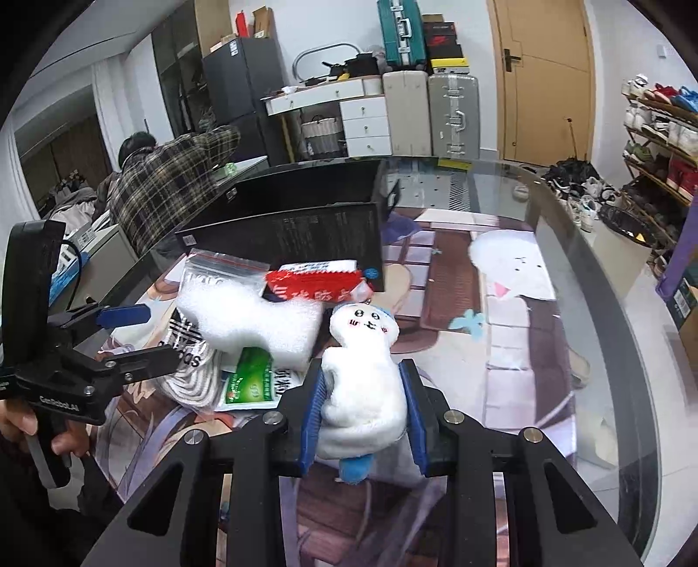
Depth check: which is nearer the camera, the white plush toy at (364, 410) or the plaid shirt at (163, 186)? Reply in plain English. The white plush toy is the nearer one.
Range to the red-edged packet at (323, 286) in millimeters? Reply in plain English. 147 millimetres.
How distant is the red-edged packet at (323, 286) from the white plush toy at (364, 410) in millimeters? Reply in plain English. Looks like 78 millimetres.
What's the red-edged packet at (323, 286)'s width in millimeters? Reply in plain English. Approximately 16 millimetres.
